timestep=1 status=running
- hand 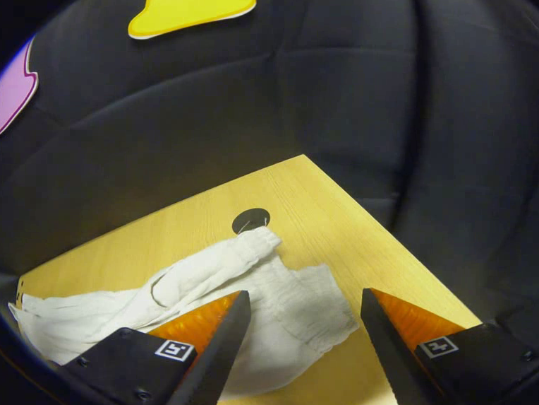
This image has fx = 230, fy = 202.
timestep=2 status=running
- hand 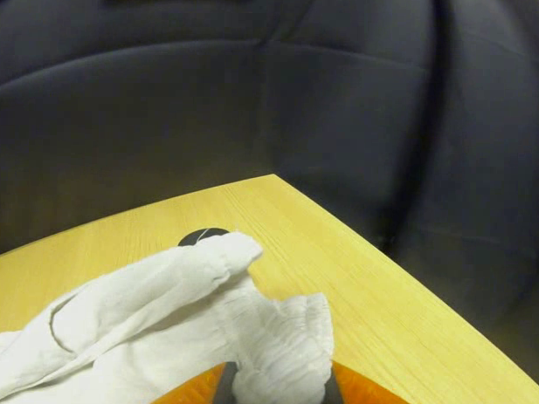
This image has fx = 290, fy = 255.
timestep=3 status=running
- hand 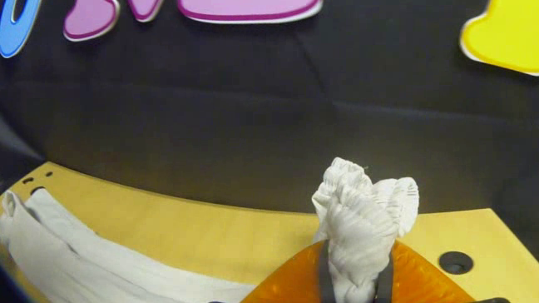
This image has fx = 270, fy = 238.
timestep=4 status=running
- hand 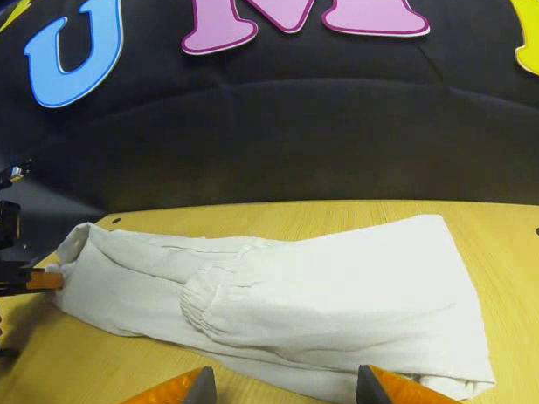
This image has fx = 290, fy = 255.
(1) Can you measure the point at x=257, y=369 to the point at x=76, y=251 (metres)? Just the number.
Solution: 0.42
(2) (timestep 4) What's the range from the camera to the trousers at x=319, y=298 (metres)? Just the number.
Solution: 0.20
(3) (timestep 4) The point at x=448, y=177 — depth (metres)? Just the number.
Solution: 0.41
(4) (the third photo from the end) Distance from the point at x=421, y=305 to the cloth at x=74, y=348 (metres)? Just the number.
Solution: 0.24
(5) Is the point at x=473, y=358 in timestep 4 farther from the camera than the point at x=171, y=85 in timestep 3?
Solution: No
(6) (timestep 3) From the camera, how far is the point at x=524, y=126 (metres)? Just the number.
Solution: 0.31
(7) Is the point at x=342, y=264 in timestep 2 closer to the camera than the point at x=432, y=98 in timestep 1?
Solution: Yes
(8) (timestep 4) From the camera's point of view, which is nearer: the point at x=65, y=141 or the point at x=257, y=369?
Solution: point at x=257, y=369
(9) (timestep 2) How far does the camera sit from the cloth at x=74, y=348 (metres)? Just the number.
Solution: 0.12
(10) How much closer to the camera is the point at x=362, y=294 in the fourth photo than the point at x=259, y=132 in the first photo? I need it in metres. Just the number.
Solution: 0.14
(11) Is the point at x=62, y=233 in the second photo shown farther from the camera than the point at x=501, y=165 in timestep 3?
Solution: No
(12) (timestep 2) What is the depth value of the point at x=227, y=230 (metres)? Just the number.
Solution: 0.27
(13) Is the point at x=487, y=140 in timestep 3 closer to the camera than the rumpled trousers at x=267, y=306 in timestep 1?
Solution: No
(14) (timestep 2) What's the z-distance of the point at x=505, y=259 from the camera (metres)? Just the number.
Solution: 0.34
